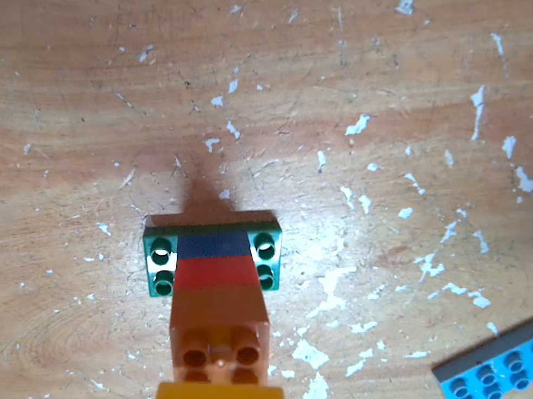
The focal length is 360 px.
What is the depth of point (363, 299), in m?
0.196
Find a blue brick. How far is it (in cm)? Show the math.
Pixel: (500, 368)
Edge pixels: (486, 342), (510, 391)
Size in pixels = √((510 - 486)² + (391 - 342)²) = 55 px
Physical size ≈ 3.3 cm
Depth = focal length · physical size / size in pixels = 360 · 3.3 / 55 = 21.6 cm
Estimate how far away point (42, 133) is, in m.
0.152
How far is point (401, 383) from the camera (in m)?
0.224
